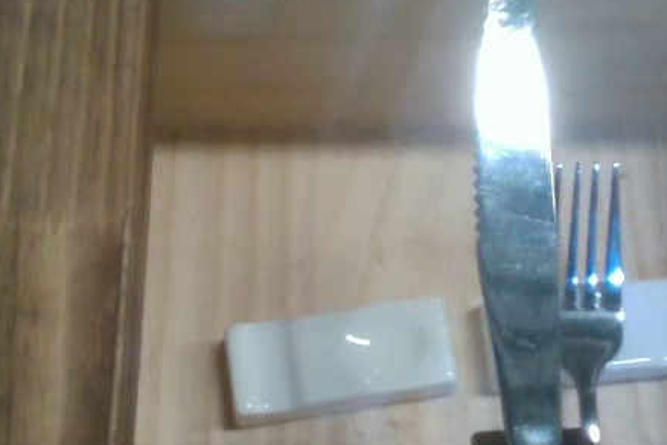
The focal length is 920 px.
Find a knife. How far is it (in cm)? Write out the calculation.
Location: (513, 256)
Edges: (477, 230), (557, 226)
Apparent size = √((557 − 477)² + (230 − 226)²) = 80 px
Real size ≈ 1.4 cm
Distance = focal length × real size / apparent size = 920 × 1.4 / 80 = 16.1 cm
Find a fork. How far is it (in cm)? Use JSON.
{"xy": [591, 272], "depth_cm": 30.4}
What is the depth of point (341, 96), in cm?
32.2
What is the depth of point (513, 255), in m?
0.17
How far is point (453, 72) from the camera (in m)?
0.31
